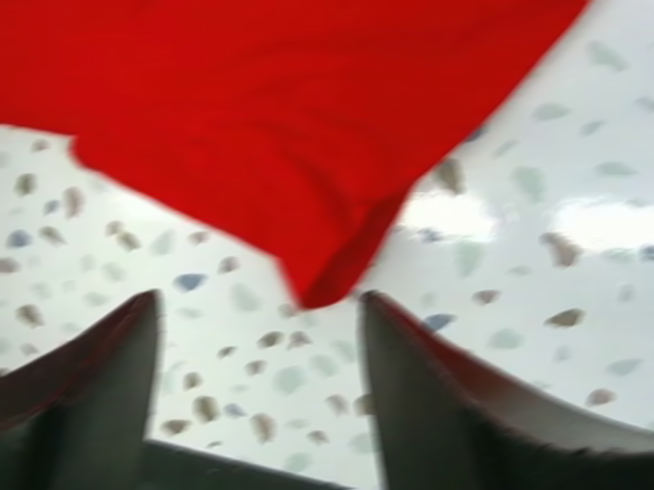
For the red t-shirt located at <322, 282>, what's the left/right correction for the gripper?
My estimate is 33 mm to the right.
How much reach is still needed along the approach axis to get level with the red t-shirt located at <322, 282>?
109 mm or so.
